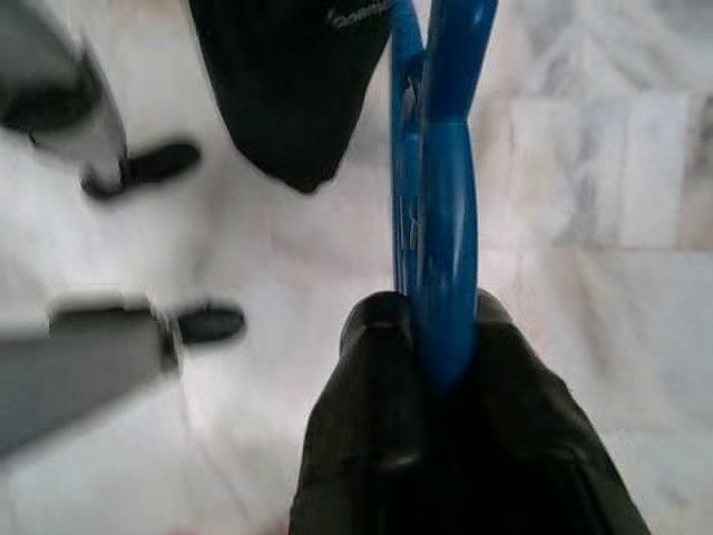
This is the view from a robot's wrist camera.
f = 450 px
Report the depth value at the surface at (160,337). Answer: Somewhere near 42.3 cm.
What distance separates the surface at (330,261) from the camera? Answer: About 72.7 cm.
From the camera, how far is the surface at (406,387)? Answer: Close to 6.0 cm.
